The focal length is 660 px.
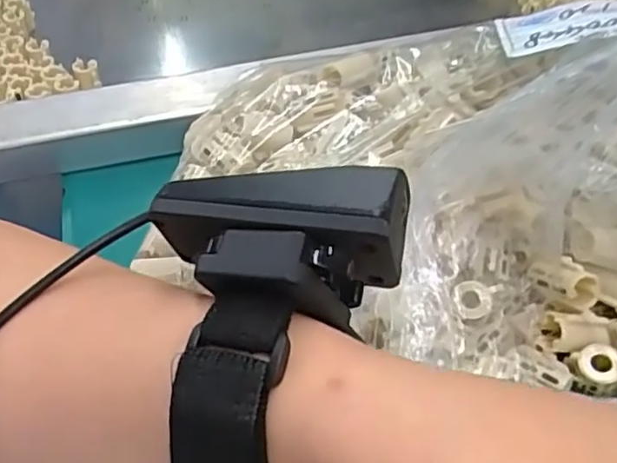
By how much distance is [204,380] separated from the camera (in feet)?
0.521

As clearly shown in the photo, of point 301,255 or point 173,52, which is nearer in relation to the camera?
point 301,255

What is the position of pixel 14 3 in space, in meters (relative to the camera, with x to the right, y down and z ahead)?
(-0.193, -0.151, 0.406)

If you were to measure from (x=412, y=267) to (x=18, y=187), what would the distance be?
20.7cm

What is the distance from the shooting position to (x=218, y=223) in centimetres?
18.2

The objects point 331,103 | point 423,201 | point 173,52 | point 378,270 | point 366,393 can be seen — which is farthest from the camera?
point 173,52

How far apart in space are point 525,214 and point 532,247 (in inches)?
0.69

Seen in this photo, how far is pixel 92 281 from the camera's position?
0.657 ft

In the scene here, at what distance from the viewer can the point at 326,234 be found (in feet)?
0.565

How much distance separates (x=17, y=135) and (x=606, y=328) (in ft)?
0.871

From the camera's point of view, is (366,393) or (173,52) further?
(173,52)

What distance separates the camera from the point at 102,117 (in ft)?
1.047

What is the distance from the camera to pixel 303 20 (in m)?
0.440

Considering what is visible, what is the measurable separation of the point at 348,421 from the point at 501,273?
5.33 inches

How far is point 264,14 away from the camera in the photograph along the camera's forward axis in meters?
0.452

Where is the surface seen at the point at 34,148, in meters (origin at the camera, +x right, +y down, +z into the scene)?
(-0.137, -0.041, 0.311)

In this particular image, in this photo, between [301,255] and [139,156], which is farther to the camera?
[139,156]

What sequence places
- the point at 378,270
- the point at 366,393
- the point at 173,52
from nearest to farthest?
the point at 366,393 < the point at 378,270 < the point at 173,52

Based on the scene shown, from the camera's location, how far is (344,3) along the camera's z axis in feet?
1.481

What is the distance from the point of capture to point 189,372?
161 millimetres

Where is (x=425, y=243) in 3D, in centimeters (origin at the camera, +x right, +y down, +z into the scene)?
(4.0, 0.4, 24.5)

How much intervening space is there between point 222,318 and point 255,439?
0.032 meters

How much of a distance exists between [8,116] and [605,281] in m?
0.277
